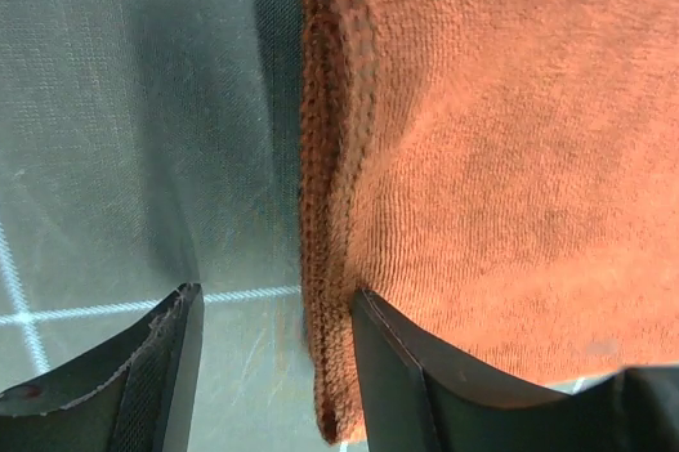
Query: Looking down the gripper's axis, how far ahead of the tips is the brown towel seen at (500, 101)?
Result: About 0.8 in.
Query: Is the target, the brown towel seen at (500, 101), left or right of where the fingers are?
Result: Right.
